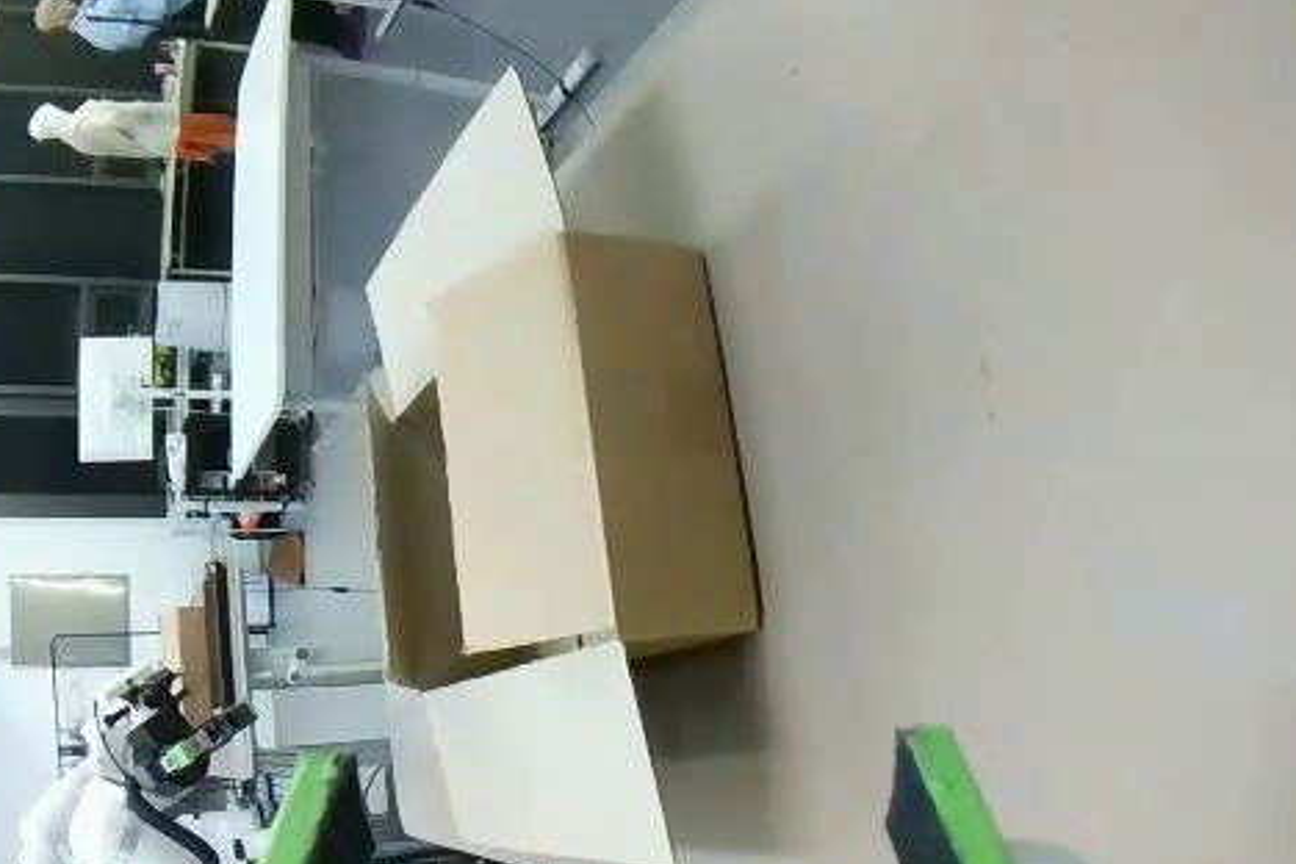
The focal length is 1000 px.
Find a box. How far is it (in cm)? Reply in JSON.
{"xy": [560, 524], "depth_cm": 56.2}
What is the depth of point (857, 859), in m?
0.504
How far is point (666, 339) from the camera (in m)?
0.599
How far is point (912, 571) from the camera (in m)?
0.479
